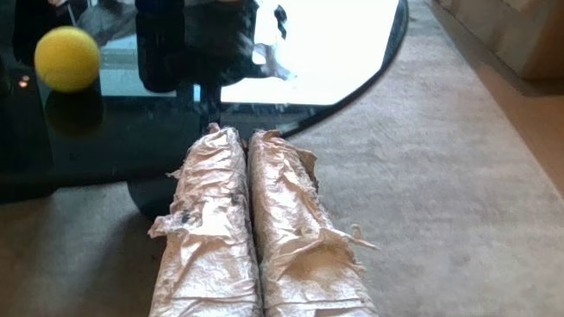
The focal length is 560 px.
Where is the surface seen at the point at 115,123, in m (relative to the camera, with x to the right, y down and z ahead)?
(-0.169, -0.035, 0.540)

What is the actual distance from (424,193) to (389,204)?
87mm

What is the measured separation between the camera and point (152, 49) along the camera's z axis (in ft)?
2.178

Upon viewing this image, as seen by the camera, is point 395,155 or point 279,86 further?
point 395,155

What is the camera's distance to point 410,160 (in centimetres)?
125.8

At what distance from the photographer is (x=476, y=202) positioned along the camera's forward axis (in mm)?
1181

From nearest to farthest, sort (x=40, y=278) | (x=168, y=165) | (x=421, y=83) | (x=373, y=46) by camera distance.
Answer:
(x=168, y=165), (x=373, y=46), (x=40, y=278), (x=421, y=83)

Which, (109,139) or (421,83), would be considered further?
(421,83)

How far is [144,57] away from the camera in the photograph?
64.8cm

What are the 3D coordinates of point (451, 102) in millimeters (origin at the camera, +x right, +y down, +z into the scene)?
(409, -138, 1460)

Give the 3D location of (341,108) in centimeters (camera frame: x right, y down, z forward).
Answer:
(6.2, -5.4, 62.8)

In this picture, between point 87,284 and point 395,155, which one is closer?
point 87,284

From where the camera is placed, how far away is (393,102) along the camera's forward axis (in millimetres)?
1425

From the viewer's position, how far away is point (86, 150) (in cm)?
50.3

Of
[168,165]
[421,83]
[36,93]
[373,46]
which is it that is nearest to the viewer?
[168,165]

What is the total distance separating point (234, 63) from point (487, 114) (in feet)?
3.106

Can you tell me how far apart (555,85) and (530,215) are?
1.816ft

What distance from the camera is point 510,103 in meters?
1.485

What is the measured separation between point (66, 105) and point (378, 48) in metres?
0.385

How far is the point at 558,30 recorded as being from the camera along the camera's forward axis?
4.931 feet

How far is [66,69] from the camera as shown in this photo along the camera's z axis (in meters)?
0.539

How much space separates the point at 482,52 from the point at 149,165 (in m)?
1.381

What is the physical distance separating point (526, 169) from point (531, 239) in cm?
22.0
